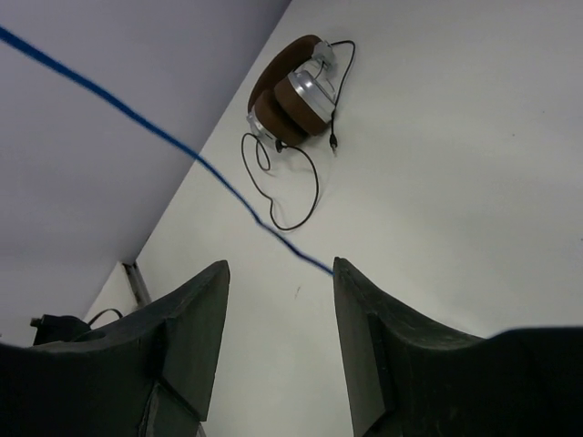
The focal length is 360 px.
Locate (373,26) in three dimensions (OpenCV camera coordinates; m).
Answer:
(0.104, -0.254, 0.466)

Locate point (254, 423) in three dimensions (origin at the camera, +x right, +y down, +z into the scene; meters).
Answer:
(-0.037, 0.195, 0.343)

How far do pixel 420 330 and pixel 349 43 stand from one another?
0.494m

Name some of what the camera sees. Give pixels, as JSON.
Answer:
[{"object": "thin blue cable", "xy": [139, 119]}]

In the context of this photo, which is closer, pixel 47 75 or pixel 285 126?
pixel 285 126

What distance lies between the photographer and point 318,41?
48.2 centimetres

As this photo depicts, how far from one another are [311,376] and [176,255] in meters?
0.359

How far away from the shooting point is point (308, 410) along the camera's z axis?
308 millimetres

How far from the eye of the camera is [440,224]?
0.291m

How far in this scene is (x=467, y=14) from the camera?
14.20 inches

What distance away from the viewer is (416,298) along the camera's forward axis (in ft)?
0.918

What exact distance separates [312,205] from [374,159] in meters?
0.084

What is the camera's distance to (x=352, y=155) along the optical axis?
39.8cm

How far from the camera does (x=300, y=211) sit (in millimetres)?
422

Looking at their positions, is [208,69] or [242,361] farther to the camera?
[208,69]

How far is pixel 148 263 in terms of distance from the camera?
667 millimetres

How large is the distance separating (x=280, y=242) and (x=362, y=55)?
260 mm

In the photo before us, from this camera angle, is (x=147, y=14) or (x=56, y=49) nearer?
(x=56, y=49)
